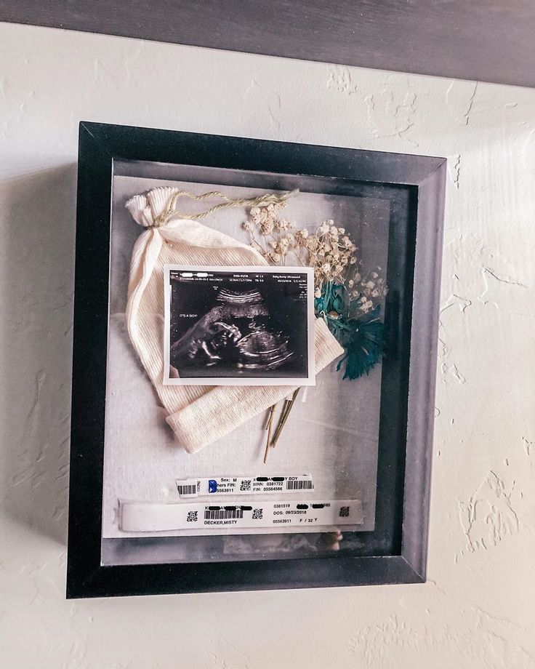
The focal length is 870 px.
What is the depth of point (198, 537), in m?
0.588
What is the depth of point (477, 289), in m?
0.668
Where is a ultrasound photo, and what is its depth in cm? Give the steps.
Location: (238, 326)
Edge pixels: (166, 323), (312, 328)
Apparent span = sqrt((312 - 166)^2 + (328 - 323)^2) = 146 px
True span: about 9.7 cm
Depth = focal length * true span / apparent span = 870 * 9.7 / 146 = 57.8 cm
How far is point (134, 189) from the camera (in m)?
0.573
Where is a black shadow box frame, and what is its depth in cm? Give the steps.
Location: (397, 365)
Edge pixels: (259, 587), (278, 143)
Apparent span = sqrt((278 - 259)^2 + (587 - 143)^2) = 444 px
True span: about 30.1 cm
Depth = focal length * true span / apparent span = 870 * 30.1 / 444 = 59.0 cm
